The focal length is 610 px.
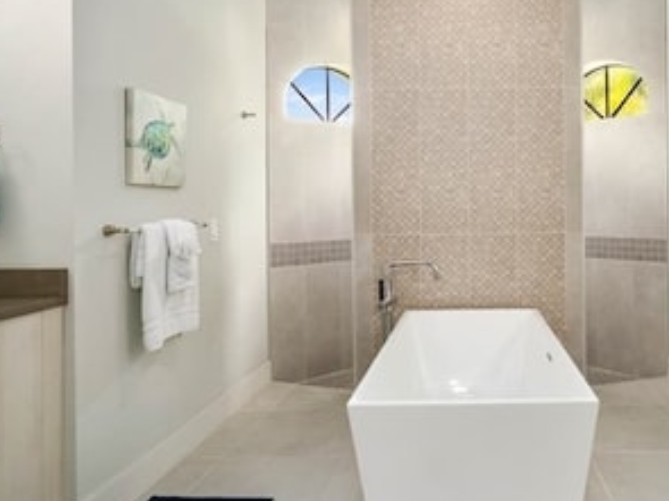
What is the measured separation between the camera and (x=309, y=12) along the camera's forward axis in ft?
14.8

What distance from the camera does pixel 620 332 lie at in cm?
422

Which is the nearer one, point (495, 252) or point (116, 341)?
point (116, 341)

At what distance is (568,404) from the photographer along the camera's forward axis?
6.12ft

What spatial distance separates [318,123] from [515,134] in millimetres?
1632

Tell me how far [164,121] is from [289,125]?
63.2 inches

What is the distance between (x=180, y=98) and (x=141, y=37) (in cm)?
40

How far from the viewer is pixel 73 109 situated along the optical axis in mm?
2463

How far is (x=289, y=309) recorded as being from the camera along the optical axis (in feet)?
14.8

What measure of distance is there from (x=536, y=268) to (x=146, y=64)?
2.33 metres

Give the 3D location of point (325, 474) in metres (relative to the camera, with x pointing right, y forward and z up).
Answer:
(0.00, 2.94, -1.03)

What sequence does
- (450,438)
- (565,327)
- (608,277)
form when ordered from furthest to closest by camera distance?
1. (608,277)
2. (565,327)
3. (450,438)

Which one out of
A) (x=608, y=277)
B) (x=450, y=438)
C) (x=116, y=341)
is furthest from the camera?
(x=608, y=277)

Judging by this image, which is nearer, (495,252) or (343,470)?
(343,470)

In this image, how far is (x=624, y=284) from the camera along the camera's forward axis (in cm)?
420

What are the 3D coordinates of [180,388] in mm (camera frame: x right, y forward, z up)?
(-700, 3278, -668)

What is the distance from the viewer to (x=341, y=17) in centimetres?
464

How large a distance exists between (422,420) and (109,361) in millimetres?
1374

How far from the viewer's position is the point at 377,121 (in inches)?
145

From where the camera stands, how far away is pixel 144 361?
2.96 meters

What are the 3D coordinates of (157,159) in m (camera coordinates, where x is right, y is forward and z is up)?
(-0.74, 2.95, 0.42)

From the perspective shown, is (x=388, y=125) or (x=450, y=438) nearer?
(x=450, y=438)

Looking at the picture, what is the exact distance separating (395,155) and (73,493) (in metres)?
2.25
